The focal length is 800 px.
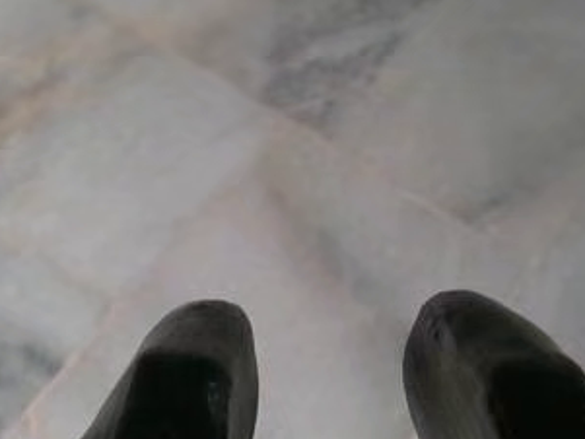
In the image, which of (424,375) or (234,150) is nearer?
(424,375)

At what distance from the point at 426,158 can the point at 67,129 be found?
350 millimetres

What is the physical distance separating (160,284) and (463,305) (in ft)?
2.104

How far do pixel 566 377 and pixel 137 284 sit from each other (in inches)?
26.48

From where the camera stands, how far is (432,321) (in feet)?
0.313

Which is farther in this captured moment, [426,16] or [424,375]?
[426,16]

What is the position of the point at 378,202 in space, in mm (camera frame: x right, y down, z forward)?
(75, -14, 699)

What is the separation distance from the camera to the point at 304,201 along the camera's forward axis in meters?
0.711

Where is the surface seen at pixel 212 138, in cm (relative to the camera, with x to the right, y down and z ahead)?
(-7.4, -7.4, 74.0)

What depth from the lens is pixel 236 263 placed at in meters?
0.711

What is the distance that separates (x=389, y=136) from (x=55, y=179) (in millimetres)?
323

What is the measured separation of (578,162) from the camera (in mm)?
679

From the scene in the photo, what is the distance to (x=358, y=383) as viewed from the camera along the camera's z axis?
0.673 meters

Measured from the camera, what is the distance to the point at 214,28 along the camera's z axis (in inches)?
30.32

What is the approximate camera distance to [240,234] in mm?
715

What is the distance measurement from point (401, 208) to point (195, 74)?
0.775ft

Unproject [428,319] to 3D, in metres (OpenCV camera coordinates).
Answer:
(0.017, 0.012, 0.097)

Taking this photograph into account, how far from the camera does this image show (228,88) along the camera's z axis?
2.458ft

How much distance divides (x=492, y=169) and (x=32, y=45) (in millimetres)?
478

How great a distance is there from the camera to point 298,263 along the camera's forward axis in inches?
27.61
